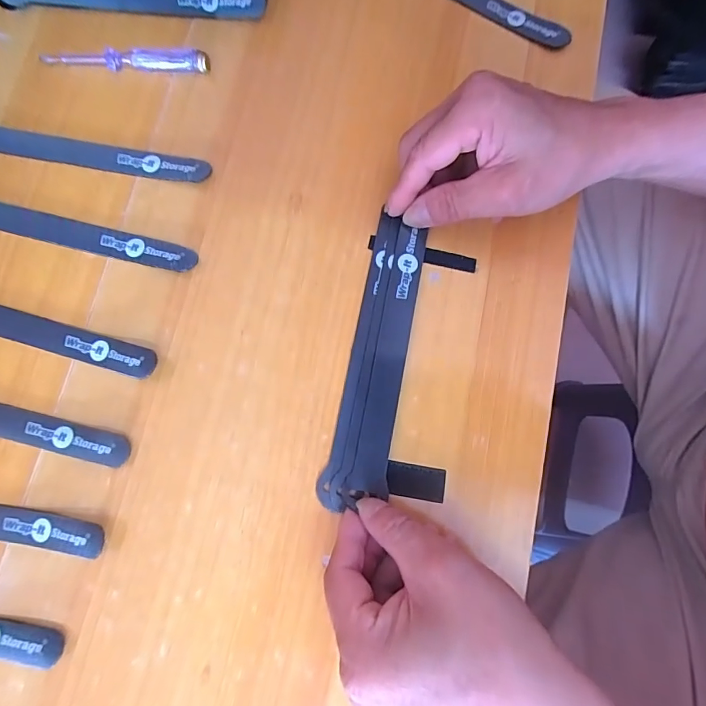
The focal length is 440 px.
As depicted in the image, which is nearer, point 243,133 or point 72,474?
point 72,474

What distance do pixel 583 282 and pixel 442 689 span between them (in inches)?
13.49

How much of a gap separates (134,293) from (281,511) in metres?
0.168

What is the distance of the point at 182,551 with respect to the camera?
0.260m

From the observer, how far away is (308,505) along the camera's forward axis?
0.860ft

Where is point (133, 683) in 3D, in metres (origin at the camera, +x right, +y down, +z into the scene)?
(-0.122, 0.184, 0.246)

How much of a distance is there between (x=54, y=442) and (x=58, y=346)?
0.198ft

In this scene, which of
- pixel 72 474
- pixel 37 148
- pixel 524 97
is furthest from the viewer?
pixel 37 148

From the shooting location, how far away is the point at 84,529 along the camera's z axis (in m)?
0.252

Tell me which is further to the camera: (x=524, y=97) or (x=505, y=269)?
(x=505, y=269)

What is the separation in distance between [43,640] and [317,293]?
251 mm

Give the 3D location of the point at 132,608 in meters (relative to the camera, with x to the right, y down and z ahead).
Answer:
(-0.126, 0.146, 0.253)

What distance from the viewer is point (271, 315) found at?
11.21 inches

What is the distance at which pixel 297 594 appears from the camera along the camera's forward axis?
0.253m

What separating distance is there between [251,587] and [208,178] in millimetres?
262

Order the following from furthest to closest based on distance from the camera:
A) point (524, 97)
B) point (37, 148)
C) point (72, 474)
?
point (37, 148) → point (72, 474) → point (524, 97)

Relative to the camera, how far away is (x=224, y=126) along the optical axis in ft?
1.028

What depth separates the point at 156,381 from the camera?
0.278m

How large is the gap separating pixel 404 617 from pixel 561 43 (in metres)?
0.382

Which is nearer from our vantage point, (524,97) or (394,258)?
(524,97)

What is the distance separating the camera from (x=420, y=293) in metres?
0.288

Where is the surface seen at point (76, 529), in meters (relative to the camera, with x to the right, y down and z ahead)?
(-0.158, 0.101, 0.252)

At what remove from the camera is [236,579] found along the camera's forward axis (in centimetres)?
25.5
